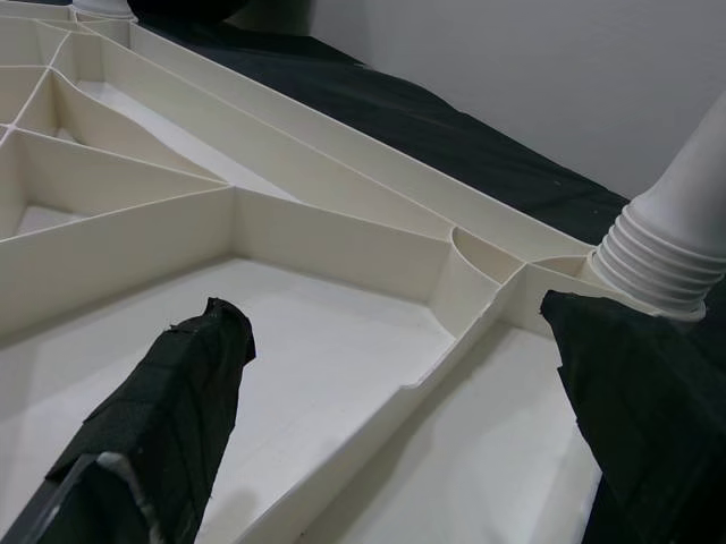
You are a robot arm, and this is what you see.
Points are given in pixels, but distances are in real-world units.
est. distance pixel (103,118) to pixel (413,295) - 202 mm
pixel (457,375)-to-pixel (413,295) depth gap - 34 mm
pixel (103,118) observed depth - 261 mm
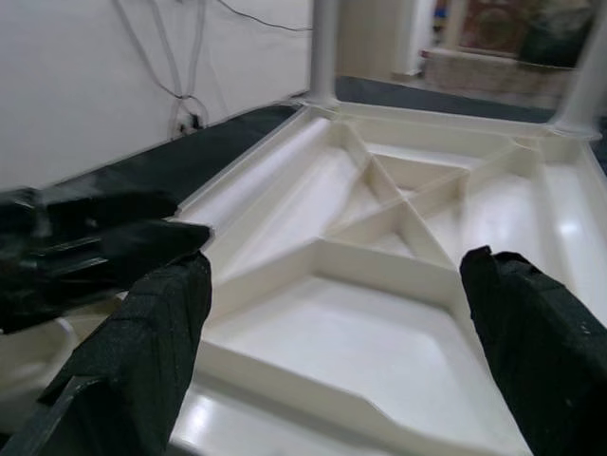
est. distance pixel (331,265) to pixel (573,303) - 188 mm
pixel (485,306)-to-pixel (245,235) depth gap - 190 mm
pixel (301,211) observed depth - 323 mm
